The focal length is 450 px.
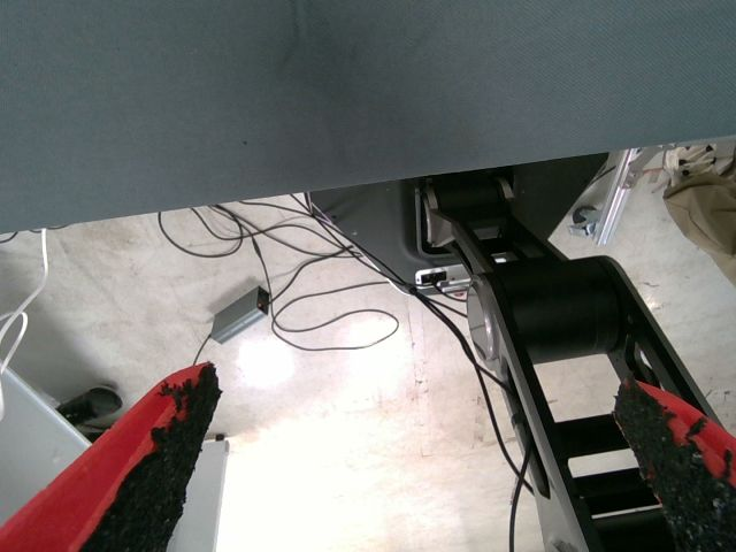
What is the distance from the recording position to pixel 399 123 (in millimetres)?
207

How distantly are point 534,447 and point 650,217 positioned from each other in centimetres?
130.6

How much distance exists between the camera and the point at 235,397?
186.8 cm

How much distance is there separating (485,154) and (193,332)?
1.549 meters

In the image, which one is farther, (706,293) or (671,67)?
(706,293)

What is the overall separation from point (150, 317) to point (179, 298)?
143mm

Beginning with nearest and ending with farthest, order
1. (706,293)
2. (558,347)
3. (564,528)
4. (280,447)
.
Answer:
(564,528), (558,347), (706,293), (280,447)

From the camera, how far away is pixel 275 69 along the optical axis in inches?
7.27

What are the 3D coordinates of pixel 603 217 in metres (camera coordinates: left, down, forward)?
(-0.661, -0.185, 1.295)

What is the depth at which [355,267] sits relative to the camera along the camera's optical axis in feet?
4.837

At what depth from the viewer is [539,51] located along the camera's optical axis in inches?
7.62

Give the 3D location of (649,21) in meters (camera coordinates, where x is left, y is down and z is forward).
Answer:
(-0.118, -0.112, 0.191)

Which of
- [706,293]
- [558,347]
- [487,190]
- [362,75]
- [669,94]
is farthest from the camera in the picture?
[706,293]

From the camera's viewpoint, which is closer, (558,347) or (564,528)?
(564,528)

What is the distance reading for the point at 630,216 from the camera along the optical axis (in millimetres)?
1441

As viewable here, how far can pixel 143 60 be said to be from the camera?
17.6 cm

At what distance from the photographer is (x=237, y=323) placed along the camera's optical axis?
4.627ft

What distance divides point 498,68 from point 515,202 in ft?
2.509

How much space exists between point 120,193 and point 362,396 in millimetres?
1838

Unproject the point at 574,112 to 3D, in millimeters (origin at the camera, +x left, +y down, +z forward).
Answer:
(-96, -81, 214)

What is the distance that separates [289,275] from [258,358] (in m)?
0.438

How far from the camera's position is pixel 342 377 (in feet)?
6.098

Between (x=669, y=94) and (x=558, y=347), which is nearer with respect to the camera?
(x=669, y=94)
